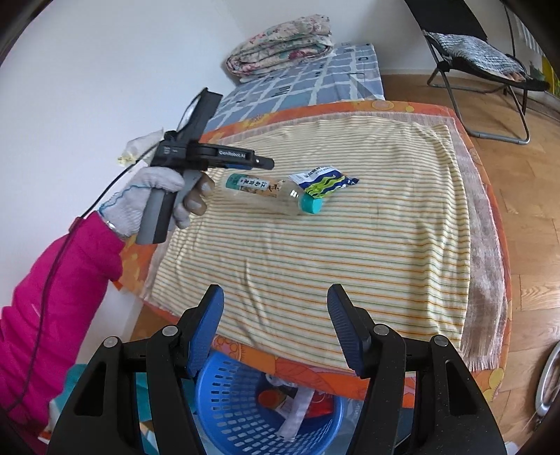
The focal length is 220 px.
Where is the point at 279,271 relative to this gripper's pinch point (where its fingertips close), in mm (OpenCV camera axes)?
(4, 16, 165)

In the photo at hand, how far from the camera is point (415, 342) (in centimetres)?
6.8

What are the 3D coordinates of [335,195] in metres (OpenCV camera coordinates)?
(0.093, -0.057, 0.324)

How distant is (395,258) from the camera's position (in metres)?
0.237

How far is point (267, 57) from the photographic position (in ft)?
3.440

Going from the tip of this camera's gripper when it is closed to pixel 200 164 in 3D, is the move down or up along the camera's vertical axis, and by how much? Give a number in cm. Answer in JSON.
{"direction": "up", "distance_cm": 11.9}

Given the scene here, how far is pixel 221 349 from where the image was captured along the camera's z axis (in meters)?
0.269

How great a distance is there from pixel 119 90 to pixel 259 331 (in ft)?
3.718

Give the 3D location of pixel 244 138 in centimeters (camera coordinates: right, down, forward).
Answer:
(-8.5, -26.0, 55.0)

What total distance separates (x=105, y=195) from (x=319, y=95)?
3.116 feet

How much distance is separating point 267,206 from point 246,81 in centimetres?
137.2

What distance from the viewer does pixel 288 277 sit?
0.284 metres

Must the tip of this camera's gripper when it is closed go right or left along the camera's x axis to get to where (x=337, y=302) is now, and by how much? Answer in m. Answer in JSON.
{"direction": "right", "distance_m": 0.029}

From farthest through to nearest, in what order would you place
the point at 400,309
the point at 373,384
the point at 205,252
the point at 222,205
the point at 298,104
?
the point at 298,104 → the point at 222,205 → the point at 205,252 → the point at 400,309 → the point at 373,384

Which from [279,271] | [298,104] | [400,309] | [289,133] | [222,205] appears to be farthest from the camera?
[298,104]

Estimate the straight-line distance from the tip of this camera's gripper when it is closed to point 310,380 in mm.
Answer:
162

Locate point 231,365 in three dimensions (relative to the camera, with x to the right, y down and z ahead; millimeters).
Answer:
(-86, 259, 357)

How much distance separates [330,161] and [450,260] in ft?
0.867

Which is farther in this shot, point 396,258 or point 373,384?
point 396,258

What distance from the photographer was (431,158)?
11.16 inches

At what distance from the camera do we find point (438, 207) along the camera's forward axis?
23.9 centimetres

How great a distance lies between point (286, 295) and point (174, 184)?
198 mm

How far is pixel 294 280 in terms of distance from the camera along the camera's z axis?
0.278 meters

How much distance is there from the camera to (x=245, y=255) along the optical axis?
33.3 cm

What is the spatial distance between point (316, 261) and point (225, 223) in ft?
0.632

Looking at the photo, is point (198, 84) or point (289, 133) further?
point (198, 84)

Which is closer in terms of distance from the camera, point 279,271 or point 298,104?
point 279,271
